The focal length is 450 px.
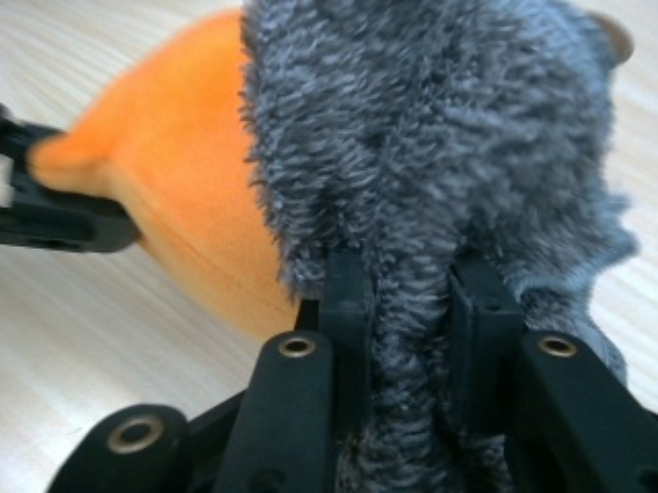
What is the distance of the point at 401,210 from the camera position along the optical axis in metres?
0.085

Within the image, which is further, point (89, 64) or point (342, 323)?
point (89, 64)

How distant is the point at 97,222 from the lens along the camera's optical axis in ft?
0.457

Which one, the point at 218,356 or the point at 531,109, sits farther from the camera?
the point at 218,356

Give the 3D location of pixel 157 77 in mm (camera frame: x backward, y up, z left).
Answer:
(-132, 49, 49)

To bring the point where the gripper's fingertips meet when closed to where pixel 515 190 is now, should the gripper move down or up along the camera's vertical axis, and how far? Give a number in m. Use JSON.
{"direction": "up", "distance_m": 0.017}

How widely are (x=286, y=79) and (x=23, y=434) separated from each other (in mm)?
188

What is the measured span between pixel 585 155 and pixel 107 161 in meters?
0.118

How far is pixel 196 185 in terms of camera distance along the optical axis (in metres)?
0.126

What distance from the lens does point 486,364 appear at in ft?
0.240

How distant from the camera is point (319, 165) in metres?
0.088

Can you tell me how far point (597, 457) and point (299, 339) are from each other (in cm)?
4.3

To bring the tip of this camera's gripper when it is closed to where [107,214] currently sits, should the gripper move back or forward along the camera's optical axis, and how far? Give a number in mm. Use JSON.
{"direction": "forward", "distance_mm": 28}

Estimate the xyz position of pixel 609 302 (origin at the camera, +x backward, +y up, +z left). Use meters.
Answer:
(-0.210, -0.028, -0.138)

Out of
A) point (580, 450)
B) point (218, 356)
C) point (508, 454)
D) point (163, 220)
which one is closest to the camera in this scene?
point (580, 450)

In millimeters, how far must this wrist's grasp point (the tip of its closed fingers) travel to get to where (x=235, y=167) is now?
49

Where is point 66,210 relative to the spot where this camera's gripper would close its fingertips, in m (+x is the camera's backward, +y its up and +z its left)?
(-0.023, 0.017, 0.092)

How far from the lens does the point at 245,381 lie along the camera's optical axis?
19.7 cm

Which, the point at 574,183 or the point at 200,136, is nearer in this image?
the point at 574,183

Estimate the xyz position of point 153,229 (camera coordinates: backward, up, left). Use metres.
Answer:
(-0.130, 0.005, 0.049)

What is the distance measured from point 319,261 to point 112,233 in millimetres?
83

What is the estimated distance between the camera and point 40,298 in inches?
8.35

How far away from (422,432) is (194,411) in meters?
0.136

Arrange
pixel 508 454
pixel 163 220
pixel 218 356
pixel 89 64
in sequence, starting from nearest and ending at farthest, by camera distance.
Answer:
pixel 508 454 < pixel 163 220 < pixel 218 356 < pixel 89 64

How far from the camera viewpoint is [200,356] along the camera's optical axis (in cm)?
20.1

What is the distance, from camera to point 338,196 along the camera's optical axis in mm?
90
